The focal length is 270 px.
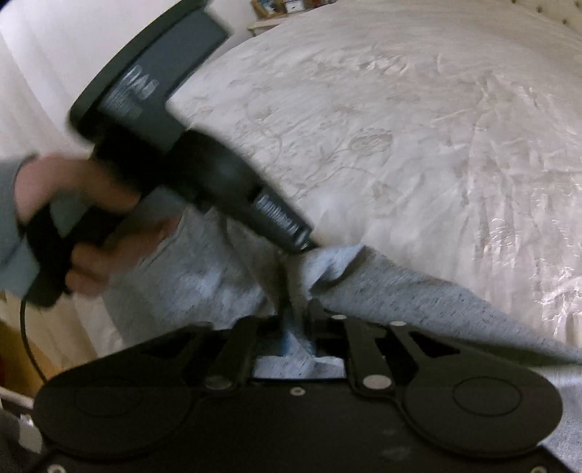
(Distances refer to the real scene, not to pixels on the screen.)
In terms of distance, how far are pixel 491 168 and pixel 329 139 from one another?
0.23m

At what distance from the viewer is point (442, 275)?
226mm

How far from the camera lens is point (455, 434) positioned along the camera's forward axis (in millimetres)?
35

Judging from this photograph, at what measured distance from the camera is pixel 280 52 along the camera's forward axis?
61.4cm

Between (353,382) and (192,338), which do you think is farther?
(192,338)

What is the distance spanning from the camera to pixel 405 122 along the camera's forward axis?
0.35 meters

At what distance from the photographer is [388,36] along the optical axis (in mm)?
563

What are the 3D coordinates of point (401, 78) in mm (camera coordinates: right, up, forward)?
(201, 319, 419)

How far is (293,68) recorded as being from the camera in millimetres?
539

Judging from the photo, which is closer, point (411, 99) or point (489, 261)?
point (489, 261)

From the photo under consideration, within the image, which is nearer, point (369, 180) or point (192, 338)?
point (192, 338)

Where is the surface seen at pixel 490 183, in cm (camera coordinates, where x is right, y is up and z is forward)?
(23.4, 7.3, 25.8)

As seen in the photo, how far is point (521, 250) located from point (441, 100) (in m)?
0.29

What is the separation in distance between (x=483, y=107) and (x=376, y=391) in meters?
0.48

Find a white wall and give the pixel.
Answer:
[54, 54]

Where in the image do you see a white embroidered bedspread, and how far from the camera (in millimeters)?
[400,127], 344 millimeters

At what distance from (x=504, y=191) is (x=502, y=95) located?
274 millimetres

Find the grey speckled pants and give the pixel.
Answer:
[418, 298]

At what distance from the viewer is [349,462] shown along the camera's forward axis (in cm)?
3.4

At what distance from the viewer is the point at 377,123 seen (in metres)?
0.36
